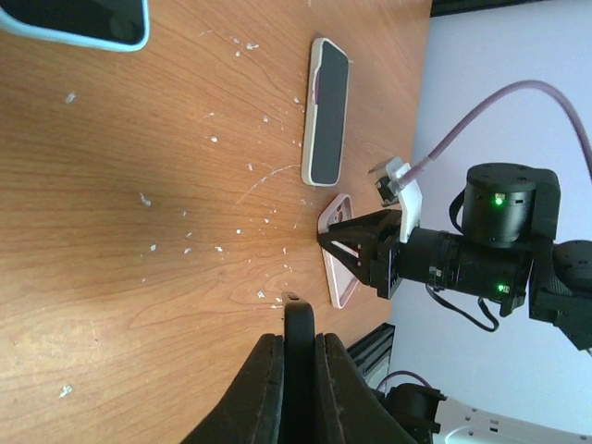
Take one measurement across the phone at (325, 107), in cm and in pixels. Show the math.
Actual size ~ 15.0 cm
Opposite edges: (320, 185), (331, 42)
Apparent size = sqrt((331 - 320)**2 + (185 - 42)**2) = 143 px
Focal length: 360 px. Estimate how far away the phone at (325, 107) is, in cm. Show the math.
Distance = focal length * actual size / apparent size = 360 * 15.0 / 143 = 37.8 cm
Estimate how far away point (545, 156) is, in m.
0.69
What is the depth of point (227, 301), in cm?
30.5
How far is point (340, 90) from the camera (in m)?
0.41
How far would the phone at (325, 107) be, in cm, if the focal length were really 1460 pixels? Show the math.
Distance = focal length * actual size / apparent size = 1460 * 15.0 / 143 = 153.1 cm
